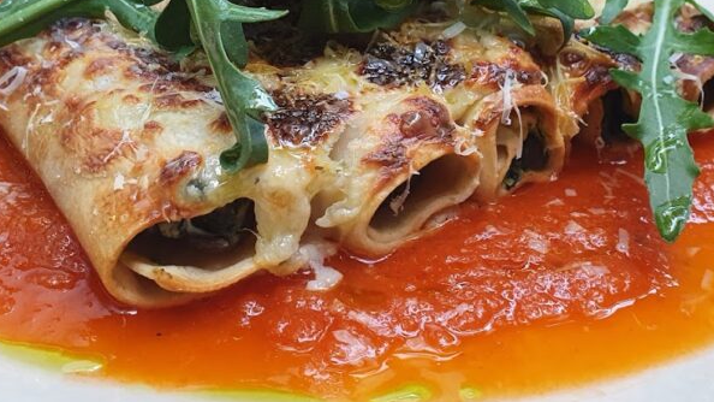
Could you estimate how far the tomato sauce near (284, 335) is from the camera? It's roughly 25.2 centimeters from the lens.
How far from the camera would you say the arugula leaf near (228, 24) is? Roughly 26.8 centimeters.
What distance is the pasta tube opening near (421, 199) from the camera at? Looks like 28.9 centimeters.
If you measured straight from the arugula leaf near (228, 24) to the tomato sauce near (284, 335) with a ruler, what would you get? 6.1 centimeters
